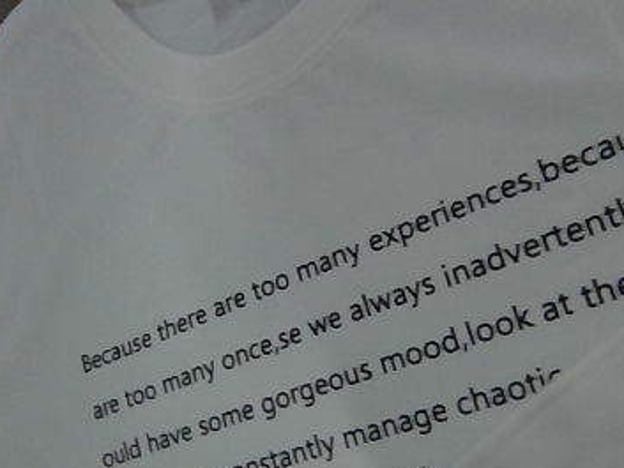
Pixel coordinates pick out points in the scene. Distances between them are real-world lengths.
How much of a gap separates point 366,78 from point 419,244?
7.0cm

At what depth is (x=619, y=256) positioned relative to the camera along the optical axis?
26.7 centimetres

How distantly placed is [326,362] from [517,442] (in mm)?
88

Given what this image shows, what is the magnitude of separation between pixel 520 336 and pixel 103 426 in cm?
20.4

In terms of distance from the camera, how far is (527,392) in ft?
0.914

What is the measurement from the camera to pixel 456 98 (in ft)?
0.993

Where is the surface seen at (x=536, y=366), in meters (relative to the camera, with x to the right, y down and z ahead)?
(0.077, 0.046, 0.278)

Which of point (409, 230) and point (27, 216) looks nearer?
point (409, 230)

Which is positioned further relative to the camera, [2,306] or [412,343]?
[2,306]

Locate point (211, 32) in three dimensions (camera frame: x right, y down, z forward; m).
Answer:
(-0.044, -0.088, 0.365)

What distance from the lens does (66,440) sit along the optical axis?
0.391 metres

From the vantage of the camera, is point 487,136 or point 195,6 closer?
point 487,136

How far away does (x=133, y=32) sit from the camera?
1.273ft

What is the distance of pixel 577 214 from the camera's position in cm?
27.6

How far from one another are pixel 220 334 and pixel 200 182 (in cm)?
6.7

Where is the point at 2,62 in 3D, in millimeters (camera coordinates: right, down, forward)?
(-161, -89, 435)

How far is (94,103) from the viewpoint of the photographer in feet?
1.305

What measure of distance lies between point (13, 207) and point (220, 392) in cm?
15.9

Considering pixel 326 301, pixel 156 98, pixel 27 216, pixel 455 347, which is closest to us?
pixel 455 347

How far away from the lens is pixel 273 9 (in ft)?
1.147

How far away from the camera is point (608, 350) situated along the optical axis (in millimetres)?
255

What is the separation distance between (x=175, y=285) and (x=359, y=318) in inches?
3.67

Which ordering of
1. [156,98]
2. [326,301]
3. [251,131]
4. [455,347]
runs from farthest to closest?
[156,98] > [251,131] > [326,301] > [455,347]
